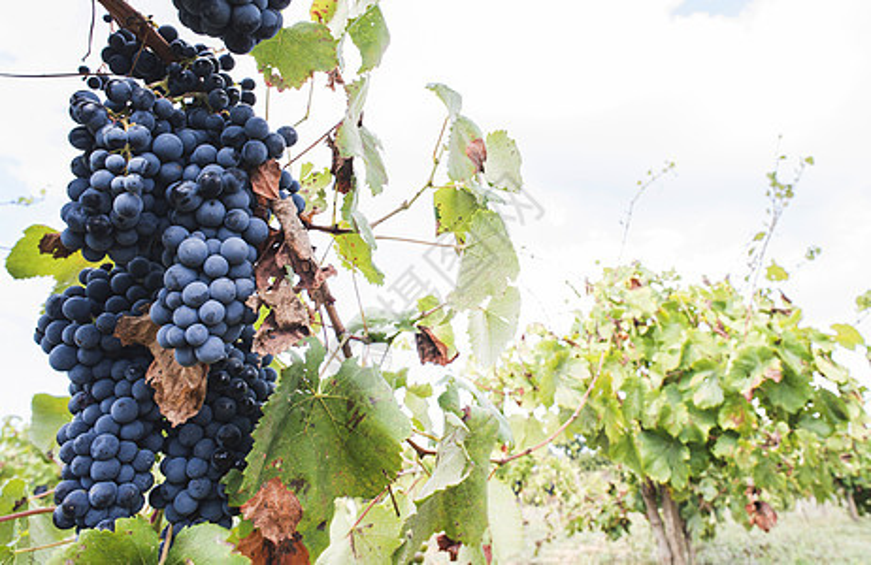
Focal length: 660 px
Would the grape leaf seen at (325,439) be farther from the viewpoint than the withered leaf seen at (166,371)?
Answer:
yes
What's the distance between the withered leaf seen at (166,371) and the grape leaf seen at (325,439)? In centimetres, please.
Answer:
approximately 9 centimetres
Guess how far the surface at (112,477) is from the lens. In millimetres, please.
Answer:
approximately 304 millimetres
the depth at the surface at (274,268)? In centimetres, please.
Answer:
approximately 31 centimetres
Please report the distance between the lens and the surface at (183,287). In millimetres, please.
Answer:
approximately 283 millimetres
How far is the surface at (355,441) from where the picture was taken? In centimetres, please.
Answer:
approximately 35 centimetres
